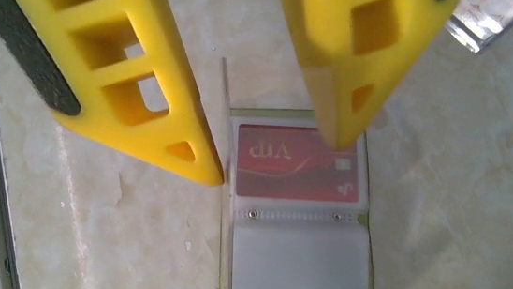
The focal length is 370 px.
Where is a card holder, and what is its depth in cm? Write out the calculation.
Position in the image: (299, 193)
Endpoints: (229, 221), (366, 221)
Span in the image = 366 - 229 = 137 px
Real span ≈ 9.5 cm
Distance = focal length · real span / span in the image = 370 · 9.5 / 137 = 25.7 cm
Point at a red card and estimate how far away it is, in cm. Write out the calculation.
Position in the image: (285, 161)
Endpoints: (238, 160), (356, 167)
Span in the image = √((356 - 238)² + (167 - 160)²) = 118 px
Real span ≈ 8.4 cm
Distance = focal length · real span / span in the image = 370 · 8.4 / 118 = 26.3 cm
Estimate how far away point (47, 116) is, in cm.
28.0
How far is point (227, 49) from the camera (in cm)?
29.1
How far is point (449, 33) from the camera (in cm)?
29.2
